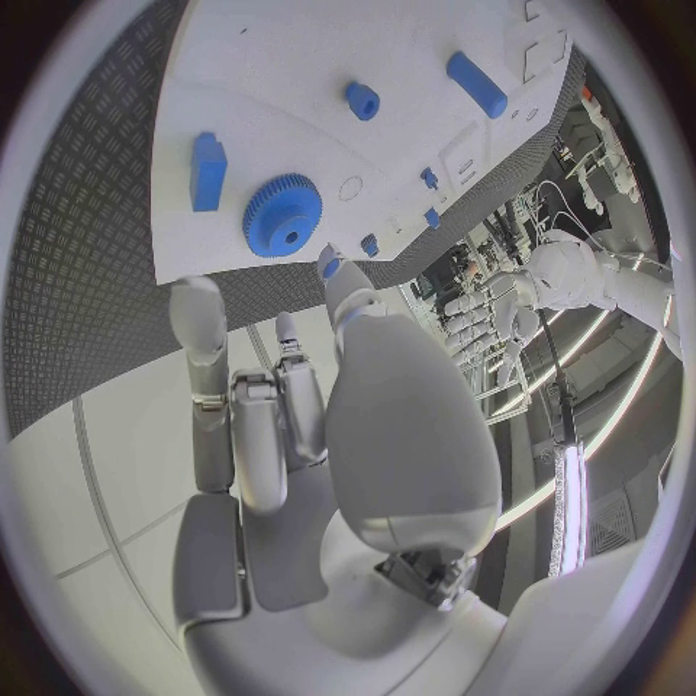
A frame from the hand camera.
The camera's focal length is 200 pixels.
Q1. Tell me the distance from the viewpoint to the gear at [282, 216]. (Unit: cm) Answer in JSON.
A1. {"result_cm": 11.2}

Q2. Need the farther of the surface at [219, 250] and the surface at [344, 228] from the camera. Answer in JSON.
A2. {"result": "surface at [344, 228]"}

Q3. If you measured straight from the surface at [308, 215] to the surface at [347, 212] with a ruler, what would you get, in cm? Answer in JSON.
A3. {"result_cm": 6.7}

